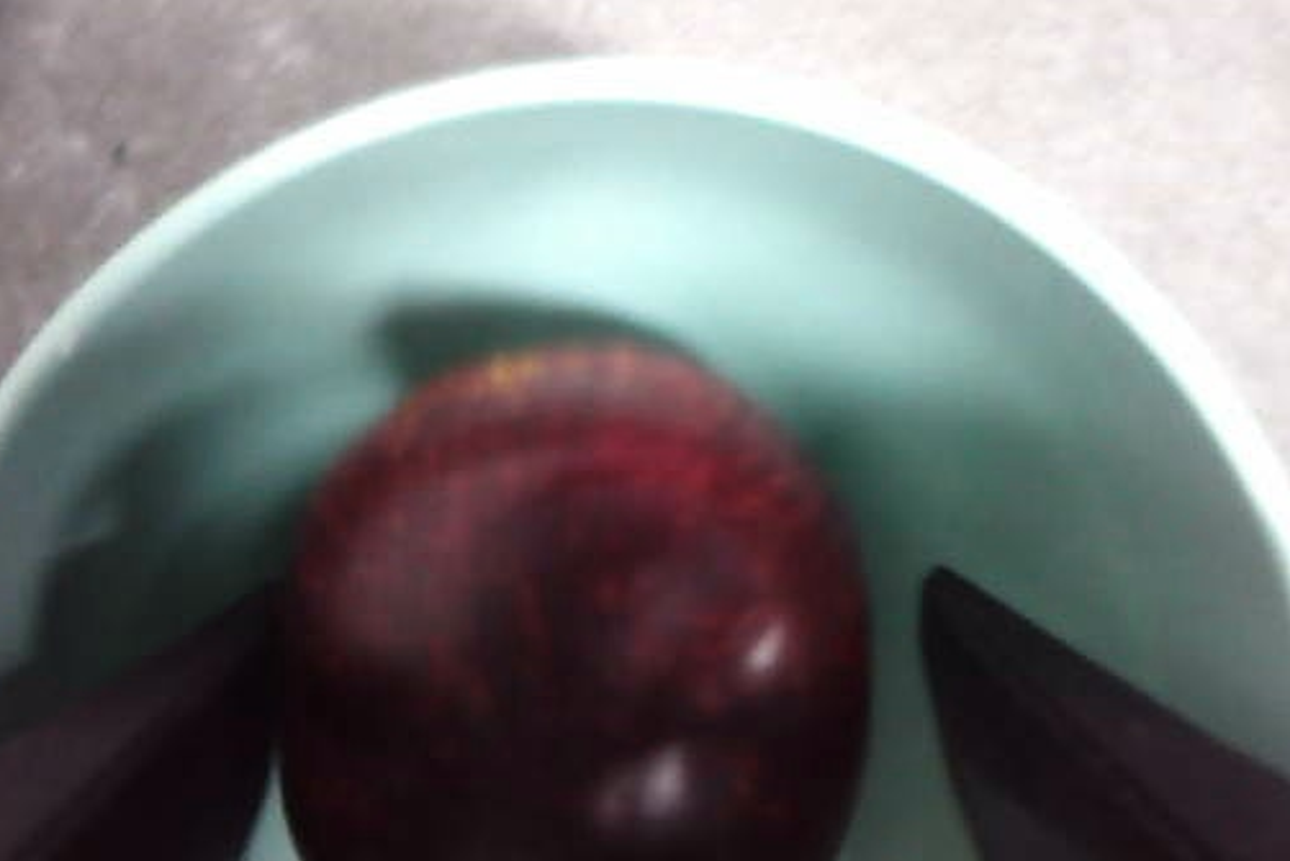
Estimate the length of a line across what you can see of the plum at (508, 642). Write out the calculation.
True size ~ 5.2 cm
Opposite edges: (286, 642), (867, 642)
Size in pixels = 867 - 286 = 581 px
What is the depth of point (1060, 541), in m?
0.13
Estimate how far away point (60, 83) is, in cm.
15.8
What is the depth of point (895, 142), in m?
0.10
